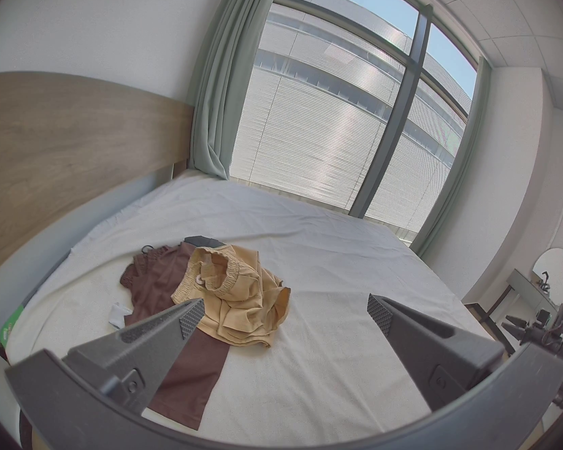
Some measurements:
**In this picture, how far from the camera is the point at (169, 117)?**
approx. 76.1 centimetres

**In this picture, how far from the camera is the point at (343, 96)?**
approx. 119.3 centimetres

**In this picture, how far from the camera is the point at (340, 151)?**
approx. 141.7 centimetres

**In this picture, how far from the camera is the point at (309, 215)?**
approx. 123.5 centimetres

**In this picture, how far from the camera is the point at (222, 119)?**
approx. 105.8 centimetres

